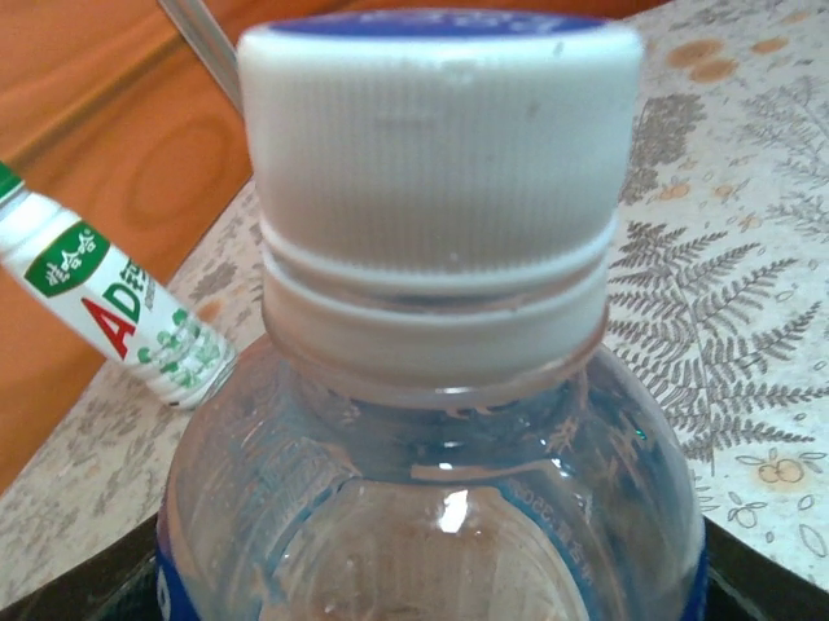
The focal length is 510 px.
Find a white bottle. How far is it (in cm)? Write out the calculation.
Position in the image: (117, 304)
Endpoints: (66, 324), (123, 254)
Apparent size = sqrt((123 - 66)**2 + (324 - 254)**2) = 90 px
Physical size ~ 5.7 cm
Depth = focal length * physical size / apparent size = 510 * 5.7 / 90 = 32.3 cm
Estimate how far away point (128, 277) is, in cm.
33.2
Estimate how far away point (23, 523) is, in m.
0.392
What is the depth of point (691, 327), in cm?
24.0
